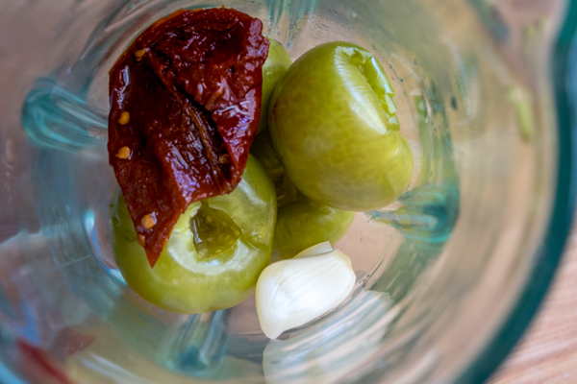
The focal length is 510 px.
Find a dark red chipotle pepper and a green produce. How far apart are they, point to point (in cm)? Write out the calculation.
Dark red chipotle pepper: at (185, 115), depth ≈ 12.1 cm
Green produce: at (339, 129), depth ≈ 11.6 cm
Offset across the image ≈ 3.7 cm
Depth offset = 12.1 − 11.6 = 0.5 cm
Straight-line distance = √(offset across the image² + depth offset²) = √(3.7² + 0.5²) = 3.7 cm
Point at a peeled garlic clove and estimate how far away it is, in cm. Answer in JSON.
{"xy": [302, 290], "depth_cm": 13.8}
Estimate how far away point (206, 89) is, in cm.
12.0
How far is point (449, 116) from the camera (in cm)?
13.9
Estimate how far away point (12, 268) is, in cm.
12.0
